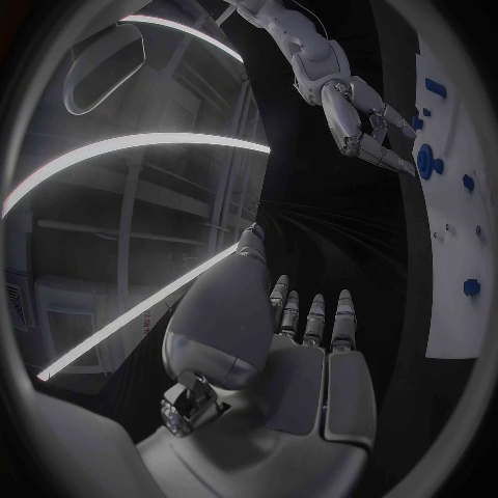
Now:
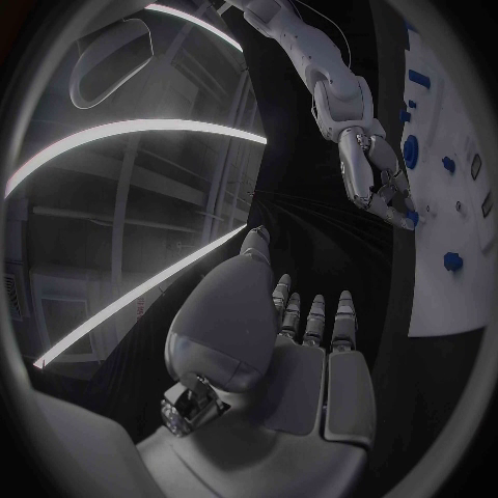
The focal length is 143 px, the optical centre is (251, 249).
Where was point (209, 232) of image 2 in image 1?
[215, 244]
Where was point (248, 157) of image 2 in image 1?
[251, 167]
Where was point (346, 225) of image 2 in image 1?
[354, 232]
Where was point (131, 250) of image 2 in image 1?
[137, 263]
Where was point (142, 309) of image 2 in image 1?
[149, 322]
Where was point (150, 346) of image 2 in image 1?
[158, 362]
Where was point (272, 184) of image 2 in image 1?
[277, 193]
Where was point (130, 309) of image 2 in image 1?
[136, 322]
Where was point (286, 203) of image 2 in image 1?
[293, 213]
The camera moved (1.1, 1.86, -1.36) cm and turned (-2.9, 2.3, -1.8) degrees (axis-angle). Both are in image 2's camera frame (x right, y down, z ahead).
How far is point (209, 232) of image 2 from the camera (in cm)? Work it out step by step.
Match in image 1: (215, 244)
Lens distortion: small
With the camera's turn undone = (215, 244) rotated by (2.9, -2.3, 1.8) degrees = (209, 235)
Parallax in y = 235 - 232 = 3 px, too small to triangulate
Depth ≈ 256.2 cm
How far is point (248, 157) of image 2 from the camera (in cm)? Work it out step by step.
Match in image 1: (251, 167)
Lens distortion: too large to triangulate
Depth ≈ 316.8 cm
